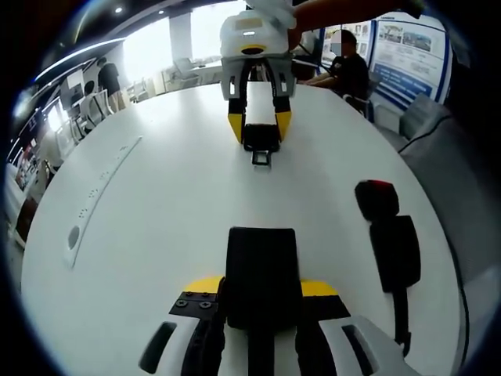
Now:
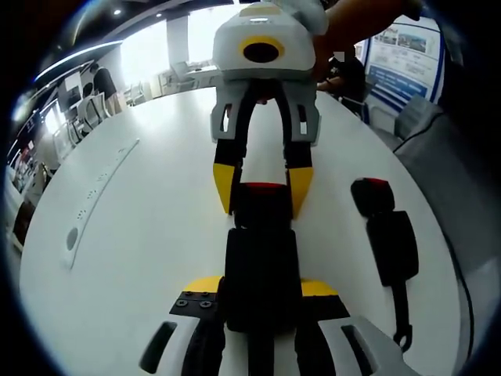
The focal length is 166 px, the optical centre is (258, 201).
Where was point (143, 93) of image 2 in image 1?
[146, 90]
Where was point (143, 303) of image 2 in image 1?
[144, 303]
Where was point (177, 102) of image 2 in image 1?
[180, 99]
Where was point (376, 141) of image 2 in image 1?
[381, 141]
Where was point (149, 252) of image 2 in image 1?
[151, 253]
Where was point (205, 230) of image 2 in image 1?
[206, 231]
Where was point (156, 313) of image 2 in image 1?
[156, 313]
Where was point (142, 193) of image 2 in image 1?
[144, 193]
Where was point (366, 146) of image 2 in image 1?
[371, 146]
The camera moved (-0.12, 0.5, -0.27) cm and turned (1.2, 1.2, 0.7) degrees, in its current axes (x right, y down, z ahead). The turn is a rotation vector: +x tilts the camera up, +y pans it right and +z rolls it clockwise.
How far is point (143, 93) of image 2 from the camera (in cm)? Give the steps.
Same point in image 1: (146, 90)
Lens distortion: too large to triangulate
Depth by eye ≈ 232.8 cm
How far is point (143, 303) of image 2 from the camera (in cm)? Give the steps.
Same point in image 1: (144, 303)
Lens distortion: too large to triangulate
Depth by eye ≈ 10.5 cm
